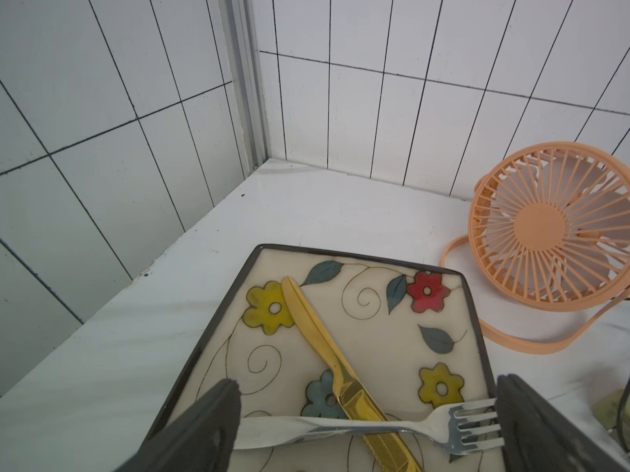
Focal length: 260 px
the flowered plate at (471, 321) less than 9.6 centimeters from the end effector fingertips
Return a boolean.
false

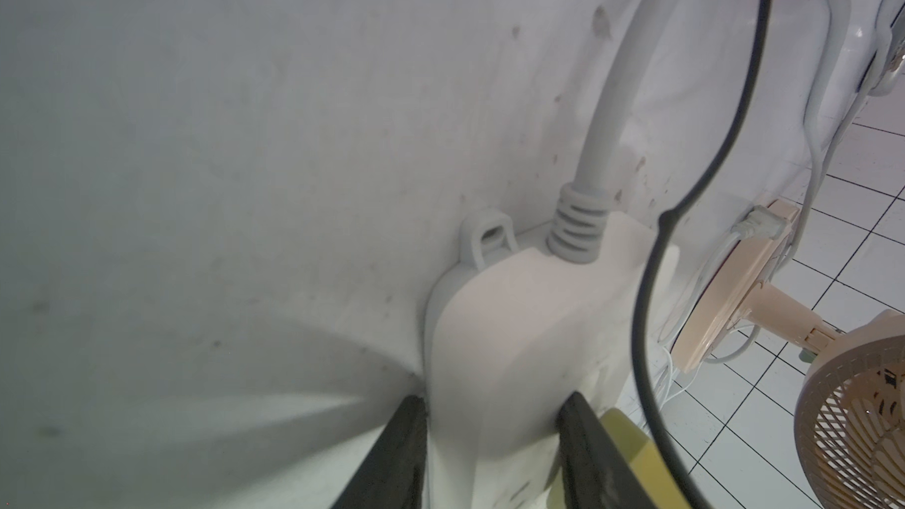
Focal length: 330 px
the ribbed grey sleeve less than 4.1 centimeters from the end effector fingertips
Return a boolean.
false

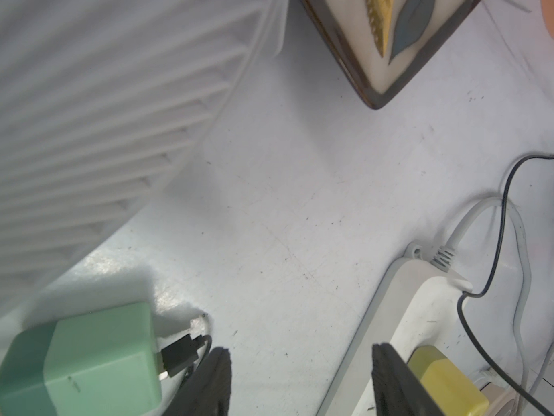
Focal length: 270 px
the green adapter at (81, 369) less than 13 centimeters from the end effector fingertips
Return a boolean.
true

